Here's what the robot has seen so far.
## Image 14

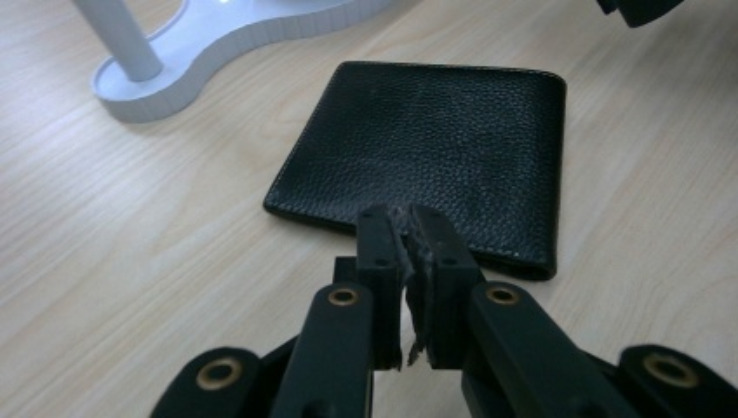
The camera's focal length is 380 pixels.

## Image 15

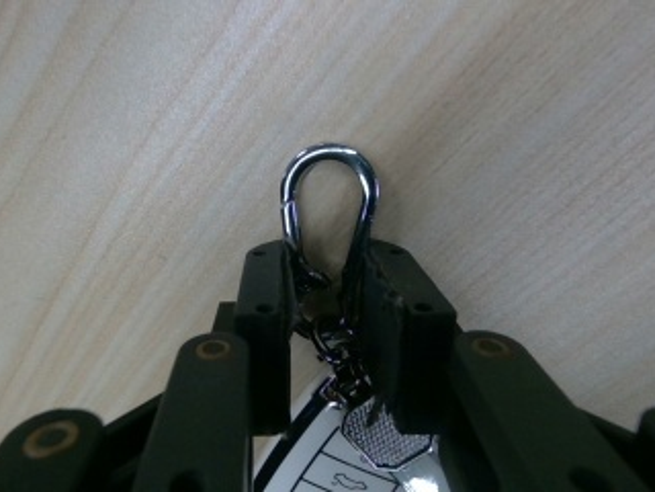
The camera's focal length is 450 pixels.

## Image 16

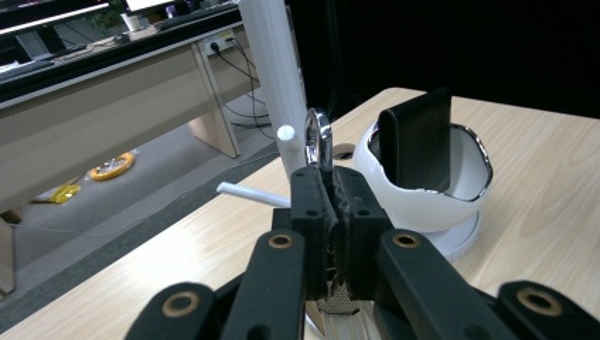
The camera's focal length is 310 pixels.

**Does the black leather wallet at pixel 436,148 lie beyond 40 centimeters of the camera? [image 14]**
no

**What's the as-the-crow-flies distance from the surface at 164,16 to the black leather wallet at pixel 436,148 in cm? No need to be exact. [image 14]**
About 24 centimeters apart.

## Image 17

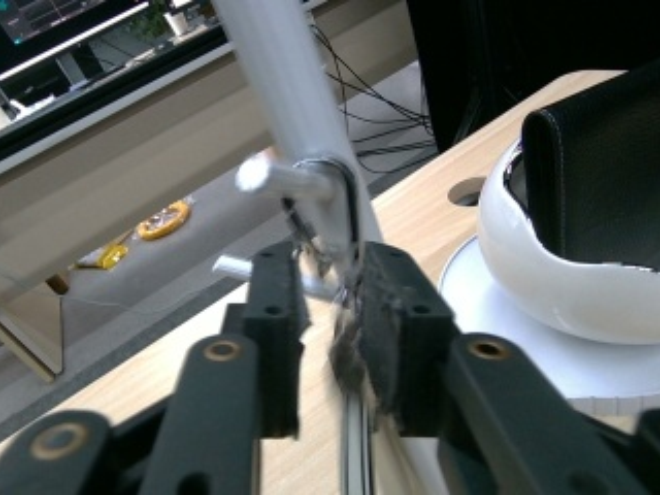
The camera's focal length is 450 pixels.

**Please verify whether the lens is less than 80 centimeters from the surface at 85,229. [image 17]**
no

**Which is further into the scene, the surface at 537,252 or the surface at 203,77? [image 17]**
The surface at 203,77, I'd say.

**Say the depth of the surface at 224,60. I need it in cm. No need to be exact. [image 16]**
Estimated at 161 centimeters.

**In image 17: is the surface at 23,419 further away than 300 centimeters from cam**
no

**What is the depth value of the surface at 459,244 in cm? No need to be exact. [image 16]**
Estimated at 30 centimeters.

